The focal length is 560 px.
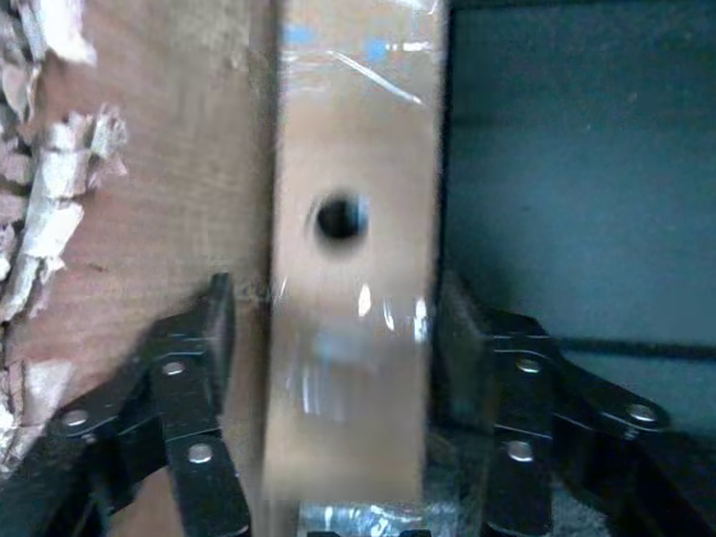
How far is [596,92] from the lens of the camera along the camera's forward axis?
271 millimetres

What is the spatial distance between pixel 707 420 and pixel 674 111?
0.14 metres

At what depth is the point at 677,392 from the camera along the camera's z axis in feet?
0.85

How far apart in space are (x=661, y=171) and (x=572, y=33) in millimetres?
76

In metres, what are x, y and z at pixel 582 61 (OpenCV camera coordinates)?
(0.103, -0.096, 0.271)

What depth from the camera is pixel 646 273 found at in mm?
271

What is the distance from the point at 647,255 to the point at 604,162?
4.8 centimetres

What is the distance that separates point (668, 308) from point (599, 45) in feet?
0.41

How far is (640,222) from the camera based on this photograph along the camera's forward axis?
271 millimetres

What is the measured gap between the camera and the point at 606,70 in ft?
0.89

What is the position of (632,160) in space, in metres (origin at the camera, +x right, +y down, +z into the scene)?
(0.125, -0.050, 0.270)

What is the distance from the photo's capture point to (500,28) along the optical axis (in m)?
0.28

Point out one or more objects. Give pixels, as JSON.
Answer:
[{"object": "small cardboard box", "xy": [349, 288]}]

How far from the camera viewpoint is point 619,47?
10.58 inches

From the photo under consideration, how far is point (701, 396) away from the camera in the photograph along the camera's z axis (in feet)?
0.85
